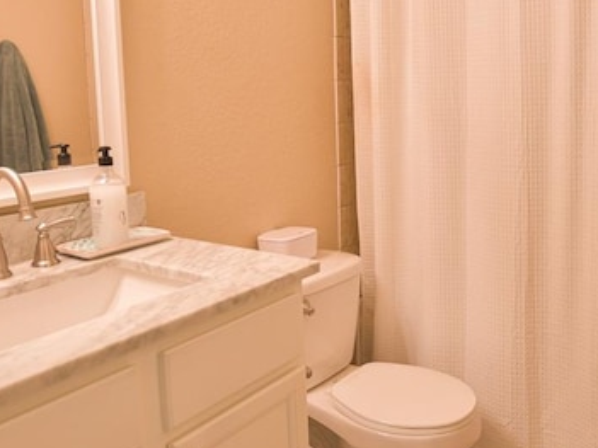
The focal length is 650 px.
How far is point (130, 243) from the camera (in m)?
1.417
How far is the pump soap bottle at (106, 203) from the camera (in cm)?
139.8
